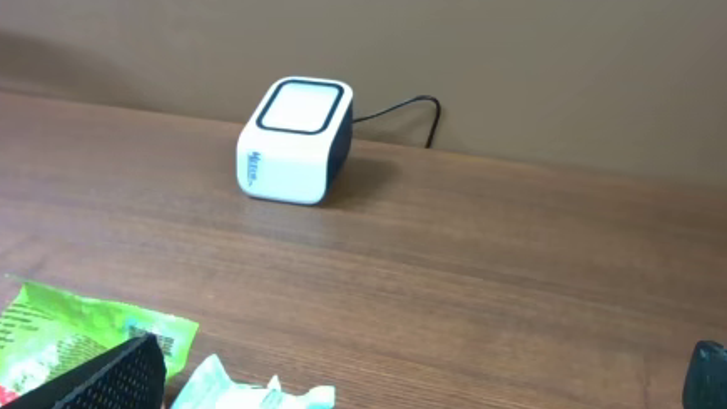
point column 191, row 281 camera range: 423 millimeters
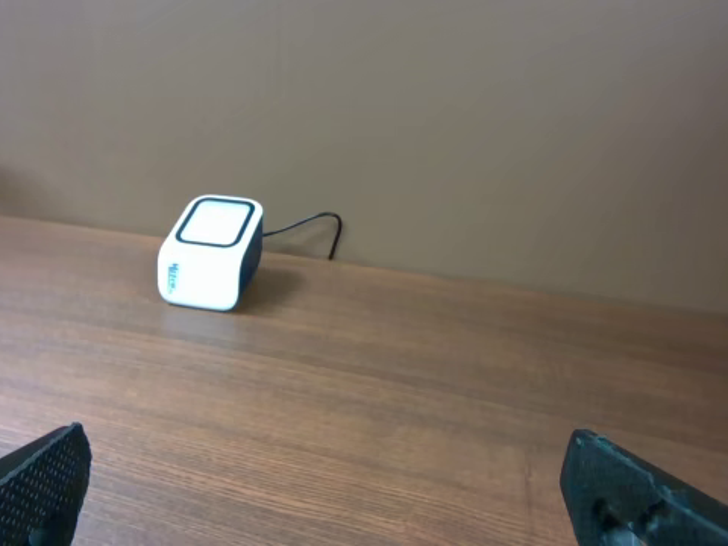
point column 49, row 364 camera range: 397 millimeters
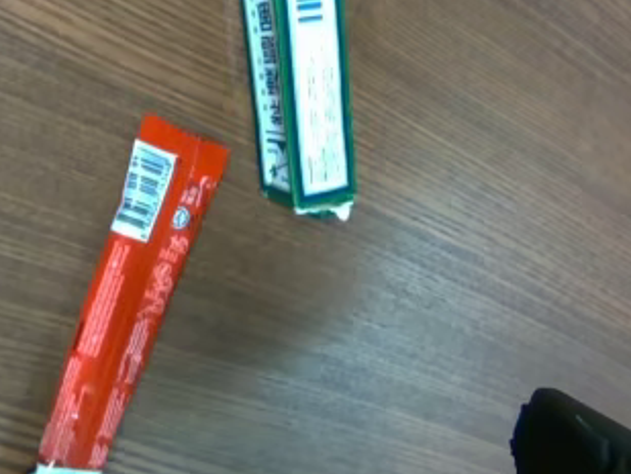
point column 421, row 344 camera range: 318 millimeters
